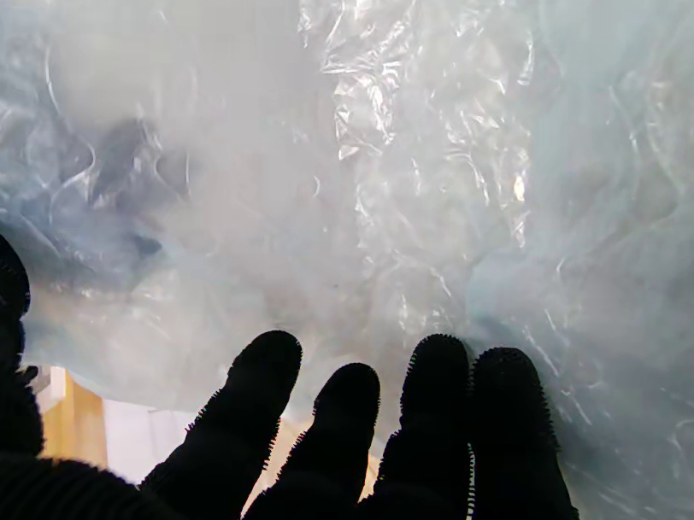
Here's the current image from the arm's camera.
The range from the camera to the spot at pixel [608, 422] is 0.12 m.
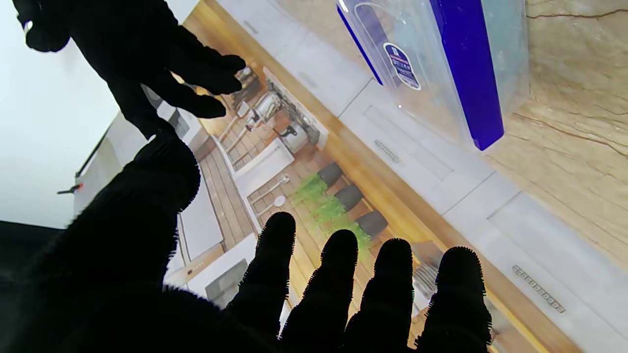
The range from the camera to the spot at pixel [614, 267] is 0.36 m.
